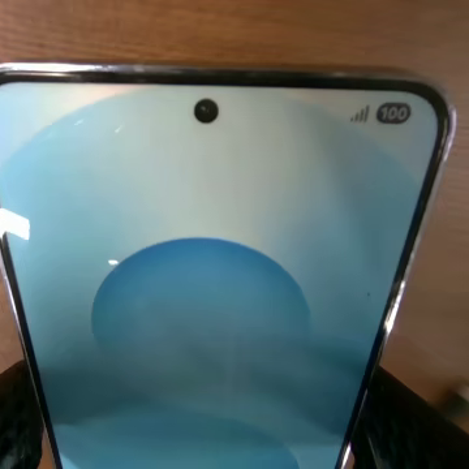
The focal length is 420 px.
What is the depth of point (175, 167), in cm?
6.5
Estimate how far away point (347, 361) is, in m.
0.080
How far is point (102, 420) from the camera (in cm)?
8.7
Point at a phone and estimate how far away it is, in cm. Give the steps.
Position in the image: (207, 196)
Endpoints: (1, 266), (408, 266)
Size in pixels = 408 - 1 = 407 px
True size ~ 6.9 cm
Depth = focal length * true size / size in pixels = 420 * 6.9 / 407 = 7.1 cm
